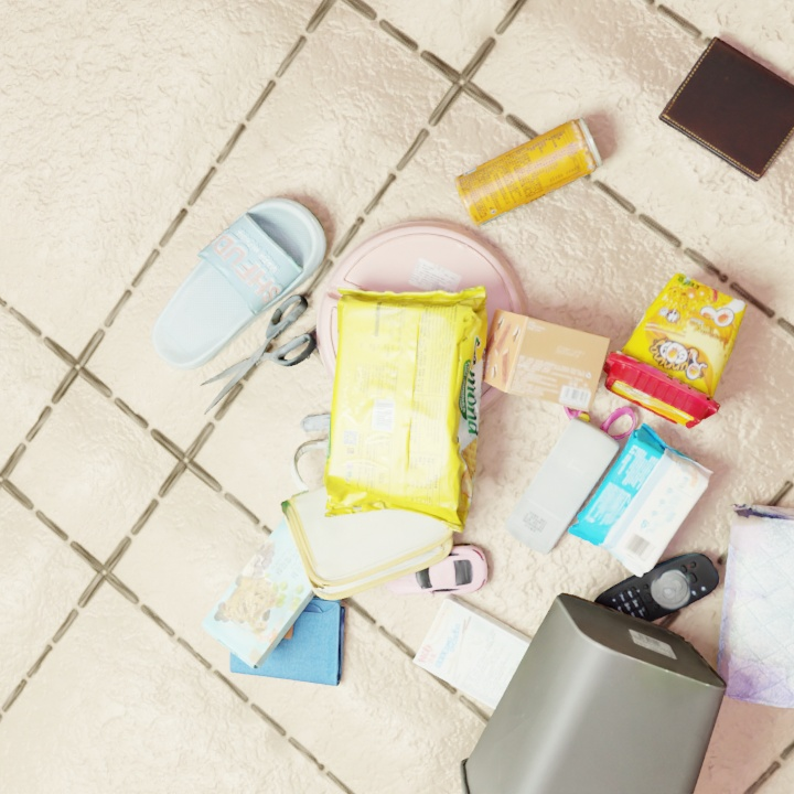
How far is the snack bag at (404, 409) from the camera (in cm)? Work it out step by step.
Edge pixels: (476, 287), (455, 532)
True size ≈ 24.9 cm
Size in pixels = √((476 − 455)² + (532 − 287)²) = 246 px
Focal length ≈ 1010 px
Depth = focal length × true size / size in pixels = 1010 × 24.9 / 246 = 102.2 cm
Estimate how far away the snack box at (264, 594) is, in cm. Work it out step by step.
Edge pixels: (290, 531), (210, 635)
True size ≈ 14.4 cm
Size in pixels = √((290 − 210)² + (635 − 531)²) = 131 px
Depth = focal length × true size / size in pixels = 1010 × 14.4 / 131 = 111.0 cm
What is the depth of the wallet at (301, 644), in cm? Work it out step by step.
Edge pixels: (230, 655), (342, 654)
True size ≈ 12.8 cm
Size in pixels = √((342 − 230)² + (655 − 654)²) = 112 px
Depth = focal length × true size / size in pixels = 1010 × 12.8 / 112 = 115.4 cm
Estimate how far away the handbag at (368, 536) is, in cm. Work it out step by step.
Edge pixels: (290, 534), (454, 534)
True size ≈ 17.6 cm
Size in pixels = 454 − 290 = 164 px
Depth = focal length × true size / size in pixels = 1010 × 17.6 / 164 = 108.4 cm
